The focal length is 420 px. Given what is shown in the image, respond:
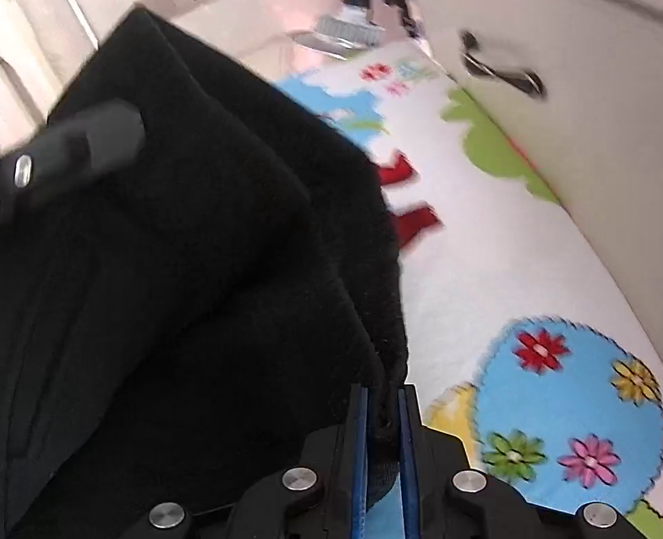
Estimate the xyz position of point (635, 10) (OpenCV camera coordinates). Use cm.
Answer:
(9.2, -8.5, 8.9)

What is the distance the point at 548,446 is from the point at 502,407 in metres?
0.026

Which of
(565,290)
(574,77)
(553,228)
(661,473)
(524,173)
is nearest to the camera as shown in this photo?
(661,473)

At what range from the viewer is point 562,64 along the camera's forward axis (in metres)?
0.157

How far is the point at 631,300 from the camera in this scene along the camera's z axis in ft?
0.524

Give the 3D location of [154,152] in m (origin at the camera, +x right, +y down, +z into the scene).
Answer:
(-0.051, -0.033, 0.110)

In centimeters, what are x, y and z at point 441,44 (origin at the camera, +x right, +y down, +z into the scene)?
(10.0, -22.1, 35.9)

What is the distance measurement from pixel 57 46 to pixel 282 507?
3.650 ft

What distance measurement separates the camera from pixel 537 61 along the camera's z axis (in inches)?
7.16

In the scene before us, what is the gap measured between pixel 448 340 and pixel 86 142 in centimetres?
16.7

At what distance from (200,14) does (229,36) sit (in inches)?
3.40

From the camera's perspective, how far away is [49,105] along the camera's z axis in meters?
0.789

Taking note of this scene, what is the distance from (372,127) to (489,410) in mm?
256

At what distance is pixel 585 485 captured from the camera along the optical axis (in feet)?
0.405

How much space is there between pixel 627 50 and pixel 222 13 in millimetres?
902

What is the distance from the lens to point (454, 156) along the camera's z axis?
277 millimetres

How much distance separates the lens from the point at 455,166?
0.885ft

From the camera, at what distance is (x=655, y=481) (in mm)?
111

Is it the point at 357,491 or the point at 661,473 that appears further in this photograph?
the point at 661,473

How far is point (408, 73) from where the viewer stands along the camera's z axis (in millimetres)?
398

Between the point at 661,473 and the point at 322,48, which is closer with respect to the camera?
the point at 661,473

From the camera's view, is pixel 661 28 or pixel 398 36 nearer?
pixel 661 28

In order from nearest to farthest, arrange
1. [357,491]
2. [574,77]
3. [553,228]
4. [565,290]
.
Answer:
[357,491] → [574,77] → [565,290] → [553,228]
